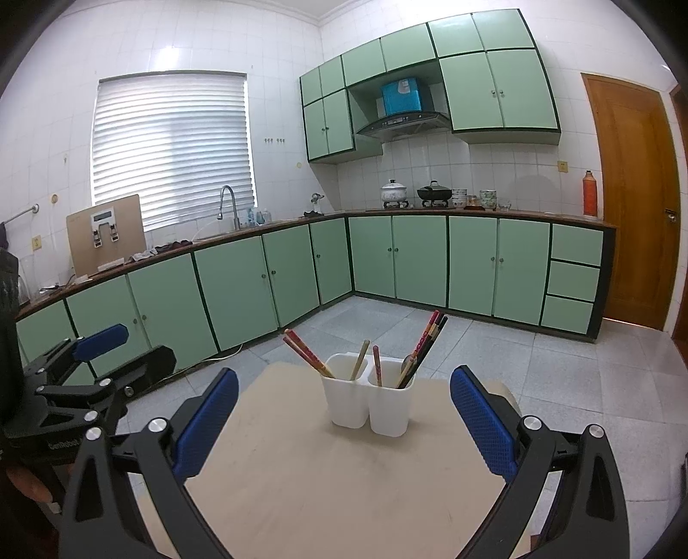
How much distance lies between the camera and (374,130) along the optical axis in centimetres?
191.0

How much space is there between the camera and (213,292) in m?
1.52

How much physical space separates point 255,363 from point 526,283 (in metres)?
1.84

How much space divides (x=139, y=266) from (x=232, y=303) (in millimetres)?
668

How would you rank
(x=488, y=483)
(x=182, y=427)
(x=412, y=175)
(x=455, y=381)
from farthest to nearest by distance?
(x=412, y=175), (x=488, y=483), (x=455, y=381), (x=182, y=427)

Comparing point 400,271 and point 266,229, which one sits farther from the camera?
point 400,271

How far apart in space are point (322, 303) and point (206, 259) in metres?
1.08

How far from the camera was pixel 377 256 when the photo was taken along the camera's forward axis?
224.2 centimetres

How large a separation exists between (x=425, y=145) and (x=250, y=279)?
1.92 meters

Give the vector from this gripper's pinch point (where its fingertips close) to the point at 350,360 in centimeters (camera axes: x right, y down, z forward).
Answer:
(1.0, 8.3, 32.8)

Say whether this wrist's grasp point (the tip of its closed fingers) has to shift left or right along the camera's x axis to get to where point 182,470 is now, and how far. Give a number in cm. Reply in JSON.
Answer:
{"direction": "left", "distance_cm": 5.5}

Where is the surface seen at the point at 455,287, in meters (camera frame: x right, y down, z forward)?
(0.823, -0.041, 1.828)

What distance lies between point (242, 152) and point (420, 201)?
5.655 ft

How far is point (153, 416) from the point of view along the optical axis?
1.06 m

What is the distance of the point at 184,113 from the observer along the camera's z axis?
150.3 cm

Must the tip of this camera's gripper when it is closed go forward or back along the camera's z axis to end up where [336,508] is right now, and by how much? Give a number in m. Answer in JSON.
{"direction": "forward", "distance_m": 0.153}

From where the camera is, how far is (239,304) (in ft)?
5.46

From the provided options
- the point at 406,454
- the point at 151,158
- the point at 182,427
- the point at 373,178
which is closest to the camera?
the point at 182,427

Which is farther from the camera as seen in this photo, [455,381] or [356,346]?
[356,346]

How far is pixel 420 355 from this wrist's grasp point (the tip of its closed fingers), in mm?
282

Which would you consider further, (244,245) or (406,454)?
(244,245)

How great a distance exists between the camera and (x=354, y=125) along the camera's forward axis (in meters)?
2.06

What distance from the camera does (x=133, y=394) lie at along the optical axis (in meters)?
0.09

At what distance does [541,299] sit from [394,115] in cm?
173.2

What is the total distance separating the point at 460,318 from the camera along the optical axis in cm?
184.7

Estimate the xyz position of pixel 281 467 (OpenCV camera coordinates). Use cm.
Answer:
(-10.5, 29.0, 35.8)

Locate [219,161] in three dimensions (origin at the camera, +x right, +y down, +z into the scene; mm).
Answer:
(-1058, -1114, 1869)
